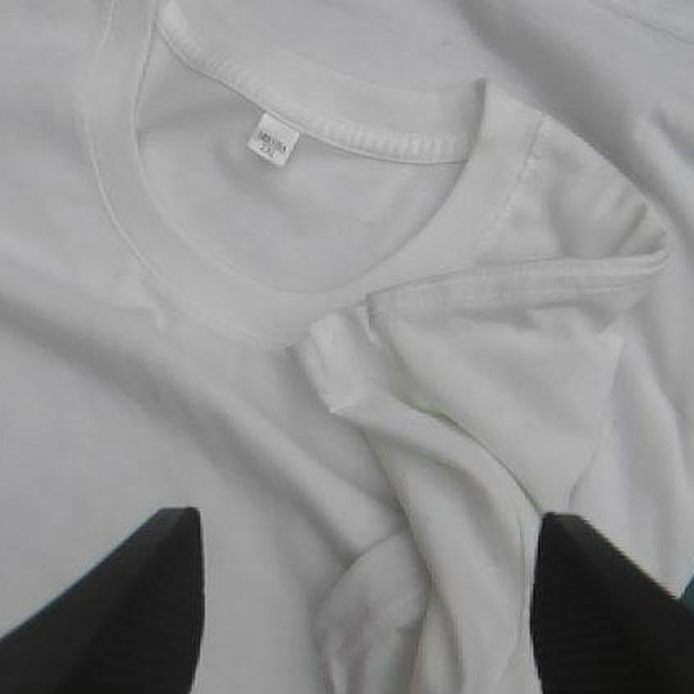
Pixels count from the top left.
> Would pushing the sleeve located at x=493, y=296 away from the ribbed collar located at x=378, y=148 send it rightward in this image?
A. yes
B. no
A
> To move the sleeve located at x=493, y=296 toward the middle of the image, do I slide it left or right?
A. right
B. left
B
